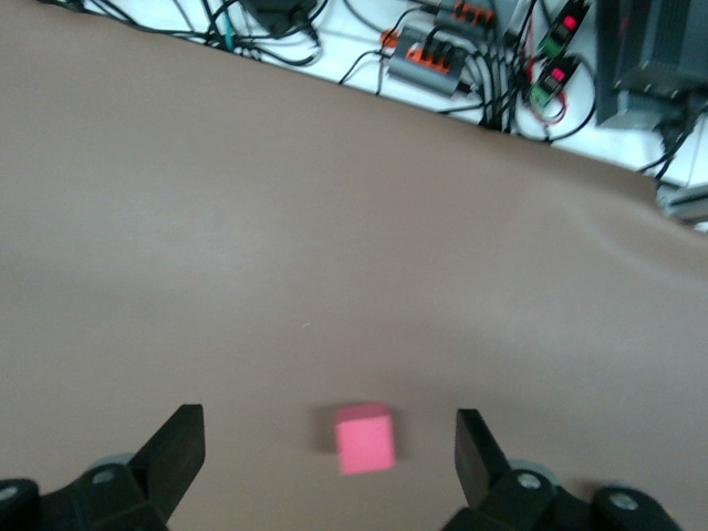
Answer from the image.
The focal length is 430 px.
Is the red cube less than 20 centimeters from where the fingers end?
no

